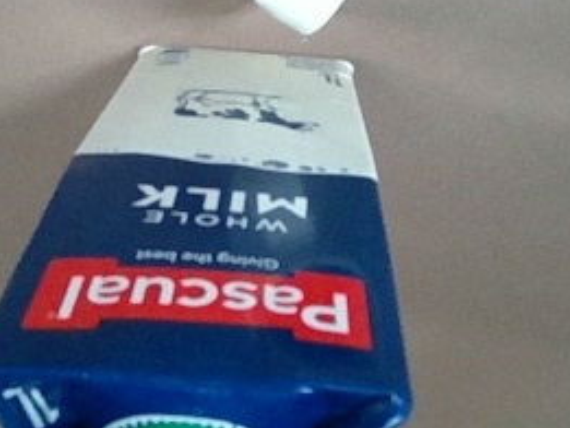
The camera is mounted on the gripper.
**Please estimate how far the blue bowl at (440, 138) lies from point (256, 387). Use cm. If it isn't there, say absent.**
absent

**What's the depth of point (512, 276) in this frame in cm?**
35.3 cm

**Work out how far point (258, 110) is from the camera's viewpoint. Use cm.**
21.7 cm

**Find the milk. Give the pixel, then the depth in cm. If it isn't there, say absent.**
(210, 295), 13.7 cm

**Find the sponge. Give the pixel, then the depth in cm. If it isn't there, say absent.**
absent

